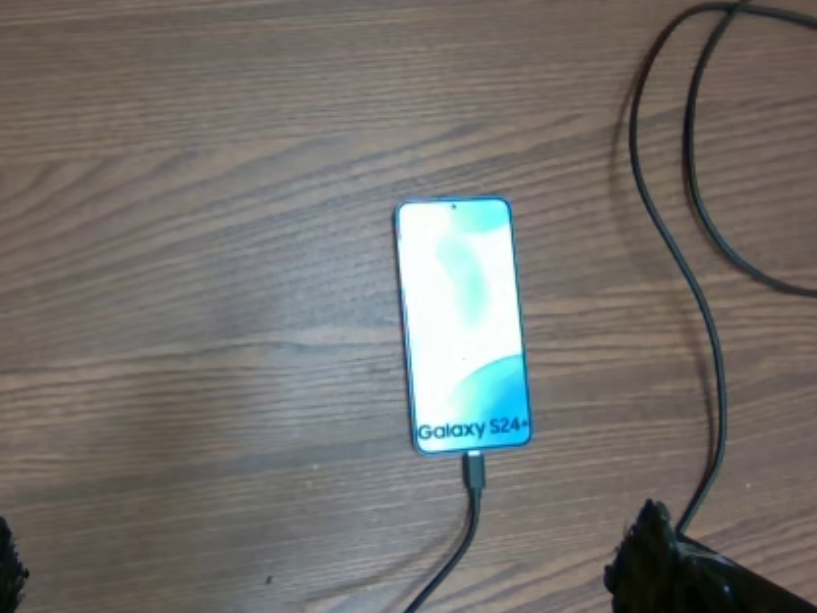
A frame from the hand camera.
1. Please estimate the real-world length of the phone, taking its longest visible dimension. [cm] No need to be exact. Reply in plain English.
Probably 16 centimeters.
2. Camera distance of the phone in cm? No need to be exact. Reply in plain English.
It's about 40 centimeters away.
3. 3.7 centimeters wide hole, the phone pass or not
No
